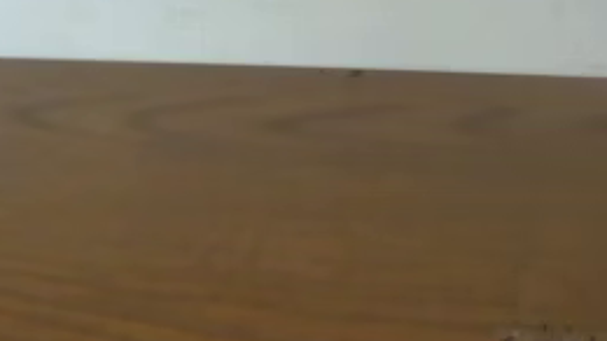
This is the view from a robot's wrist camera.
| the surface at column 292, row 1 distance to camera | 584mm. |
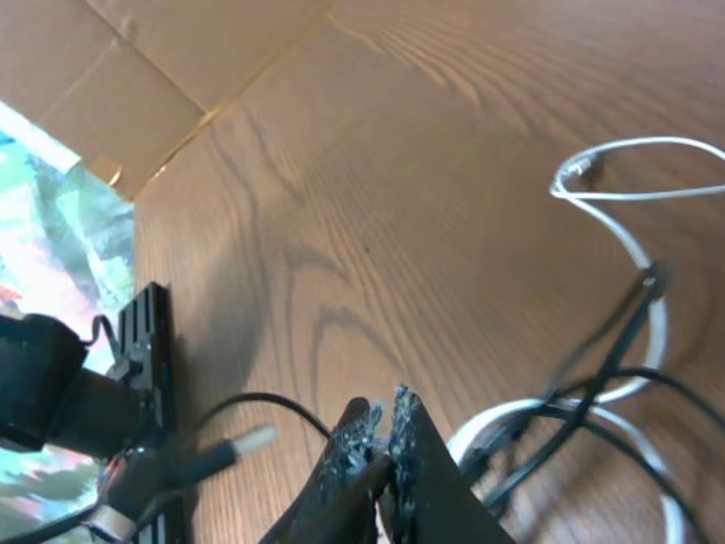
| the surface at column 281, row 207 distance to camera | 550mm. |
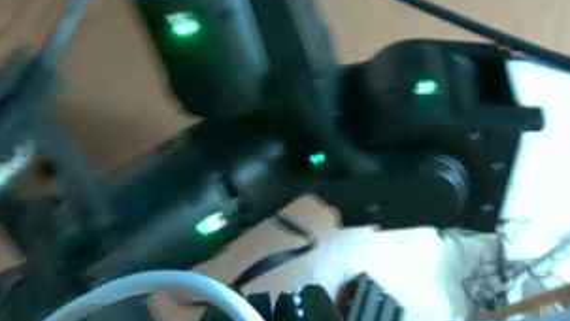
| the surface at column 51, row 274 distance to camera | 223mm. |
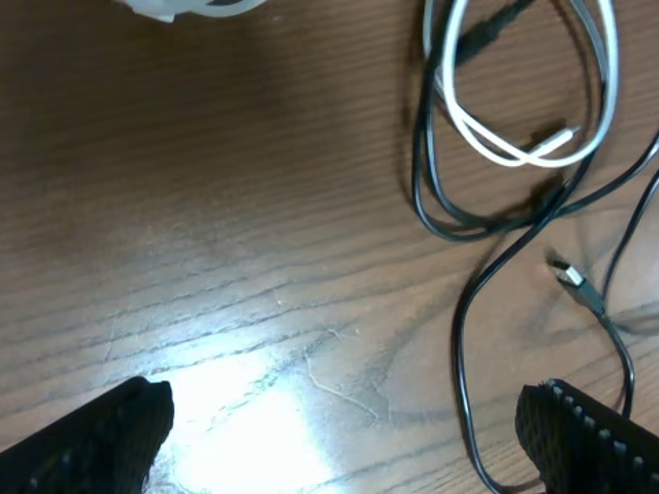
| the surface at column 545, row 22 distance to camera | 212mm. |
